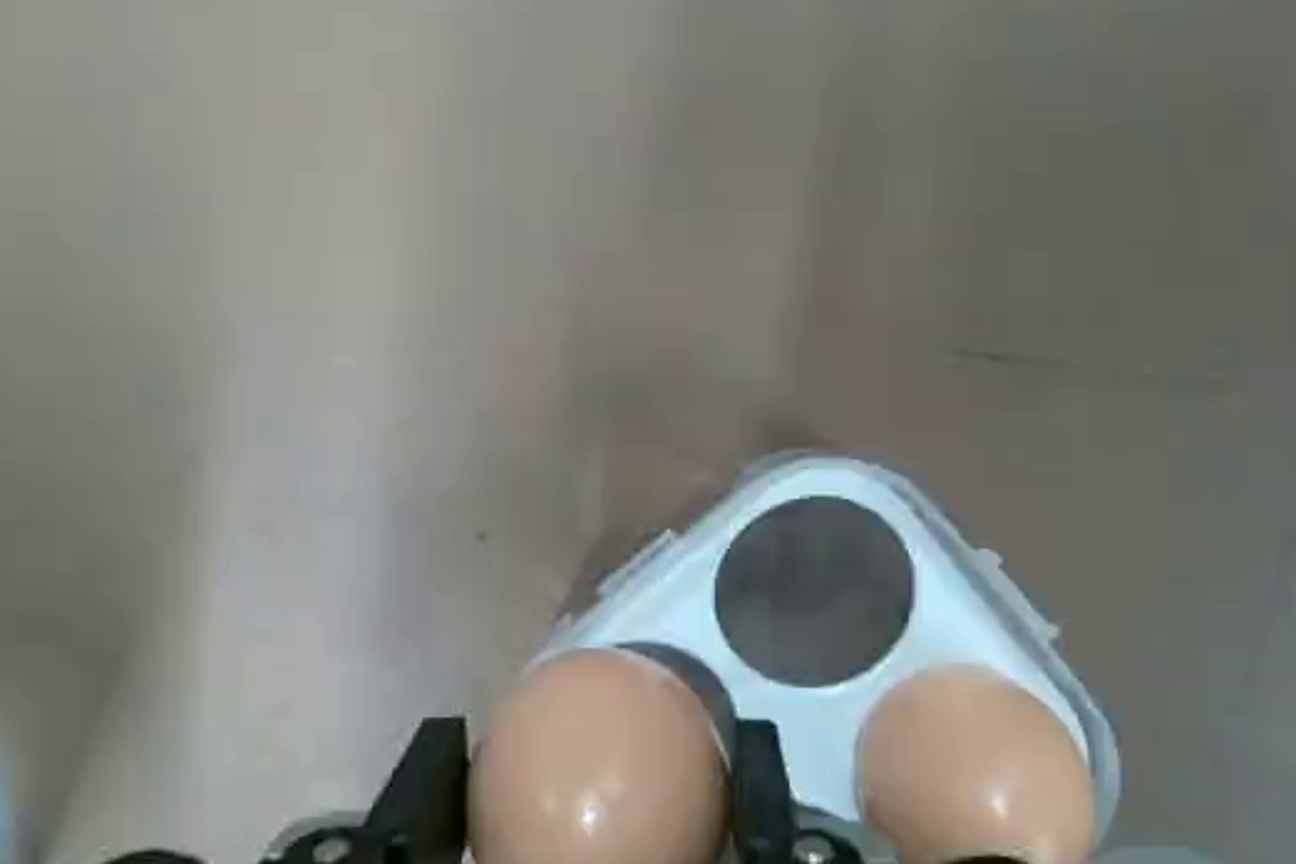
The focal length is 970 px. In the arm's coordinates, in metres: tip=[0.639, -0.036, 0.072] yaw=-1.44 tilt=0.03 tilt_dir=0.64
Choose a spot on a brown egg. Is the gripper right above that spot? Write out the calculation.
Brown egg: at (597, 810)
Going straight down, the gripper lands at: (603, 775)
Offset right in the image ≈ 0.002 m
Offset up in the image ≈ 0.006 m (measured parallel to the ground, though from here the point appears below the landing spot)
Image right, in the arm's axes = (cos(yaw), sin(yaw)) = (cos(-1.44), sin(-1.44)) = (0.130, -0.991)
Image up, in the arm's axes = (-sin(yaw), cos(yaw)) = (0.991, 0.130)
Move = offset right * image right + offset up * image up = 0.002 * (0.130, -0.991) + 0.006 * (0.991, 0.130) = (0.006, -0.001) m
Goal = tip + move = (0.639, -0.036) + (0.006, -0.001) = (0.645, -0.037) m
Length of the move = sqrt(0.006^2 + (-0.001)^2) = 0.006 m
Lined up (within 0.02 m)? 0.006 < 0.02, so yes
